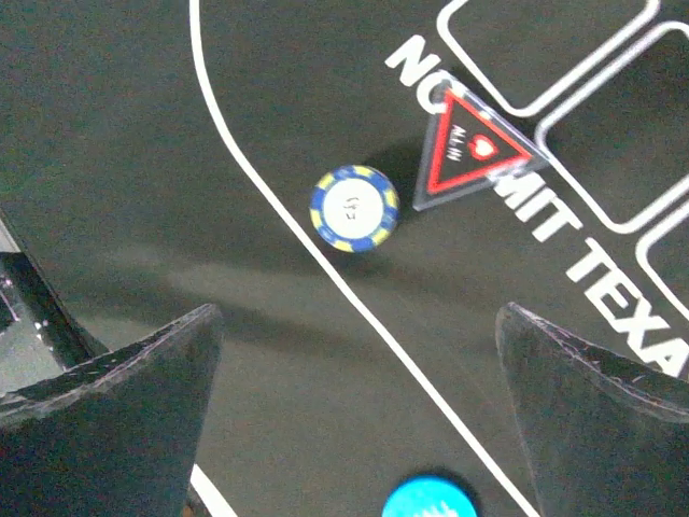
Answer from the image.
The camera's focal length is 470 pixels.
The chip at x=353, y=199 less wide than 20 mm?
No
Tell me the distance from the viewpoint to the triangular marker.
The depth is 234 mm.
